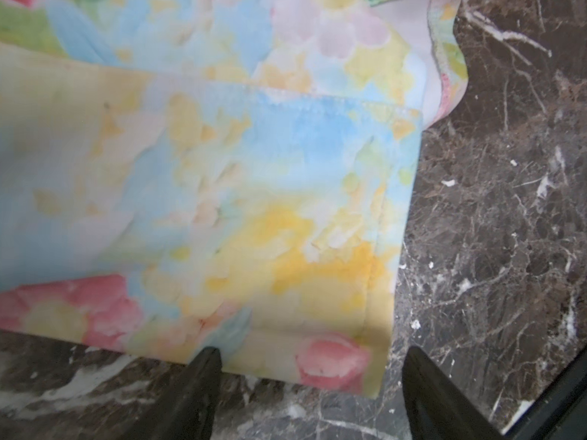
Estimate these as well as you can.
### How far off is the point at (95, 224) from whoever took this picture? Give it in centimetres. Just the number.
7.5

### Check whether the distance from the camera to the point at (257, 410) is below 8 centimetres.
no

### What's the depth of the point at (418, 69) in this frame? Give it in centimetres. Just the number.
9.2

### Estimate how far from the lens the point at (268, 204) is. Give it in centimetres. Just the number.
8.9

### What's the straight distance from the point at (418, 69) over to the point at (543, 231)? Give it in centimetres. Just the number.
15.7

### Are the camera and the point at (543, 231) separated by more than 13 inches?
no

